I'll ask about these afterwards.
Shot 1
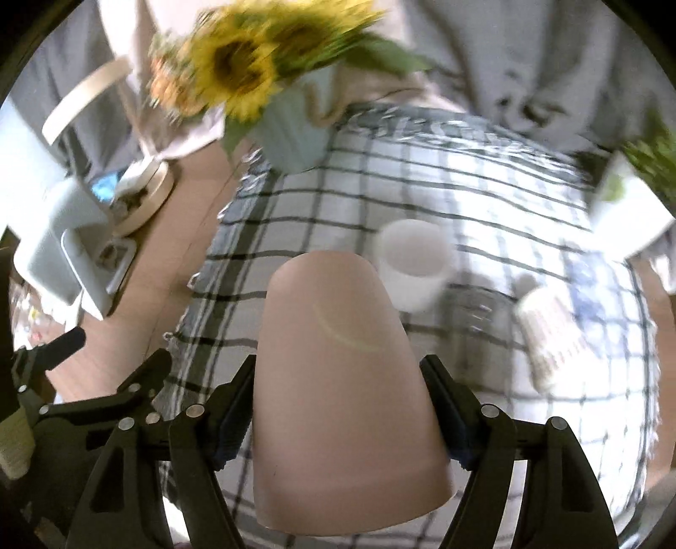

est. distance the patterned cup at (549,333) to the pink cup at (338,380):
0.207 m
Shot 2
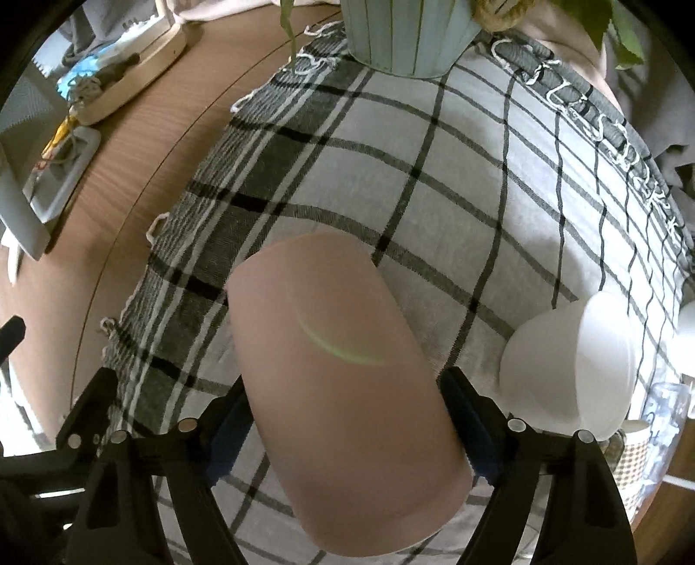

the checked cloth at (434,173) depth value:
0.145 m
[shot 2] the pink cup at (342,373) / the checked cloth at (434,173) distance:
0.133 m
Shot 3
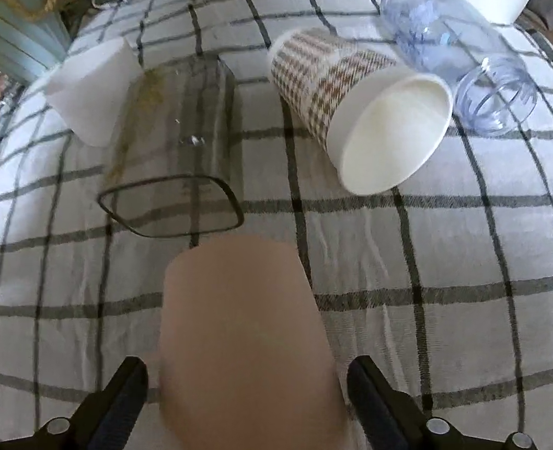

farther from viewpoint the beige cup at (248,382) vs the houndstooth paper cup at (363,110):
the houndstooth paper cup
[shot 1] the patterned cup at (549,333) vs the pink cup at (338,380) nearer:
the pink cup
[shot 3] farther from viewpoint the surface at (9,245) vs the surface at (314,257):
the surface at (9,245)
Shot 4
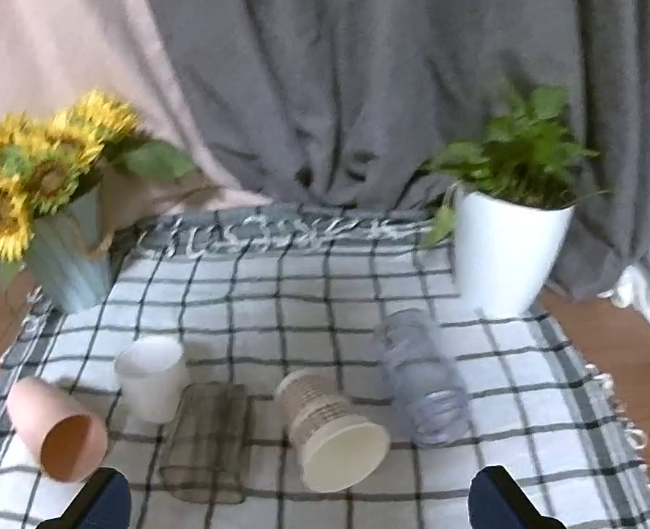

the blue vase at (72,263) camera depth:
0.499 m
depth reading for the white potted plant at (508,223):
0.440 m
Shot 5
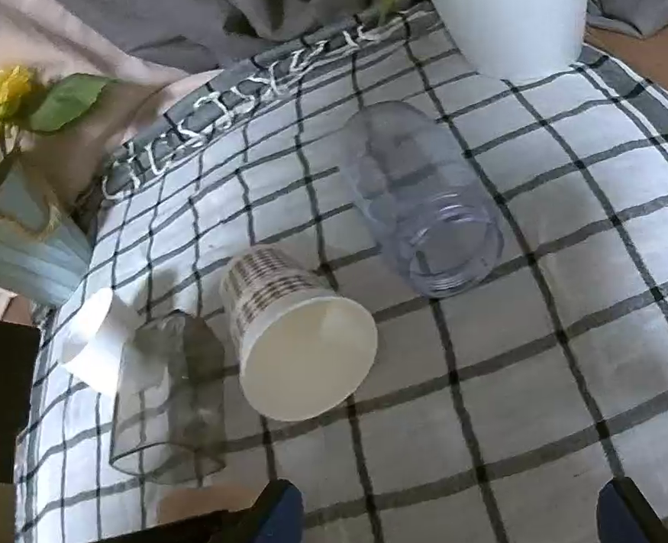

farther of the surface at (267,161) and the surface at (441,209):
the surface at (267,161)
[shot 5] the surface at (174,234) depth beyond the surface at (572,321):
0.230 m
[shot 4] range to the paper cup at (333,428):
0.312 m
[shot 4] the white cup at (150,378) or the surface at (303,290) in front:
the white cup at (150,378)
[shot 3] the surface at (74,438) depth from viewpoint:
0.053 m
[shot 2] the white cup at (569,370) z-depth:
0.074 m
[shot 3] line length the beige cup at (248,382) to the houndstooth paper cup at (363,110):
0.106 m
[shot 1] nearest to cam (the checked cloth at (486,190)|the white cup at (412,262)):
the white cup
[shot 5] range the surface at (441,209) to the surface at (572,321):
0.086 m
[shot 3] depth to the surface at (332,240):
0.163 m
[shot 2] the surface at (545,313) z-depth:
0.114 m
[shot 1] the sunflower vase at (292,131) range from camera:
0.276 m
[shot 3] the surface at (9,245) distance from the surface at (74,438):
0.224 m
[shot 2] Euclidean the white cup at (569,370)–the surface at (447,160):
0.138 m
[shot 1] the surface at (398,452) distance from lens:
0.064 m
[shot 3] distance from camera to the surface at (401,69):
0.121 m
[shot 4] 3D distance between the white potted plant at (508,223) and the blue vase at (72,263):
0.505 m
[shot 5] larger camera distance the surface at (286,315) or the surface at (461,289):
the surface at (461,289)
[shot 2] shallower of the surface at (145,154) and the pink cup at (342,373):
the pink cup at (342,373)
